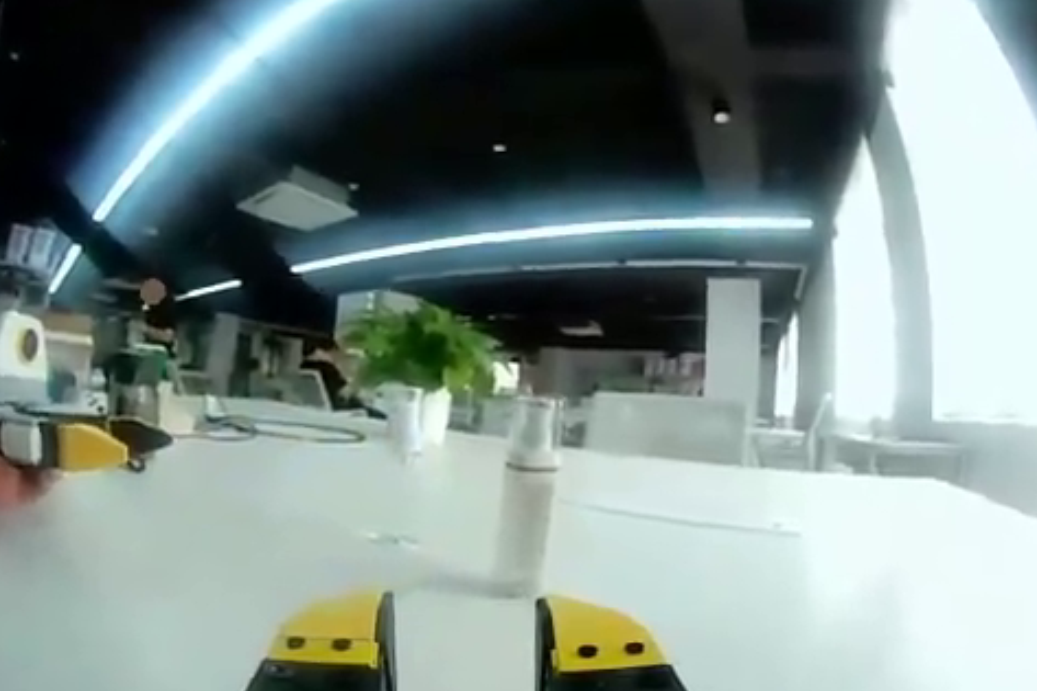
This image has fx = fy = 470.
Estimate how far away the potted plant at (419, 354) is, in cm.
105.8
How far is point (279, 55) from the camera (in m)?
2.161
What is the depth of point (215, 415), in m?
1.033
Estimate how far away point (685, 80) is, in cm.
215.1
